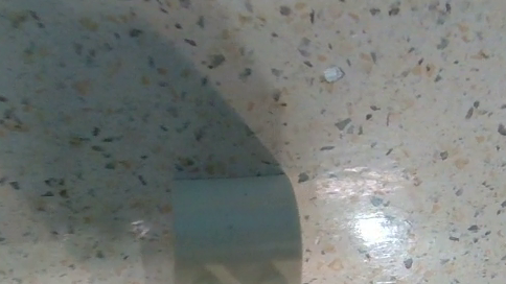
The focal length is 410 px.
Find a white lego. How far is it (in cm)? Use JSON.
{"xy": [236, 226], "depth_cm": 10.1}
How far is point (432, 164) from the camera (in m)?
0.114
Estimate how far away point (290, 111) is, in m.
0.107
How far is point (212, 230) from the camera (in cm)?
10.0
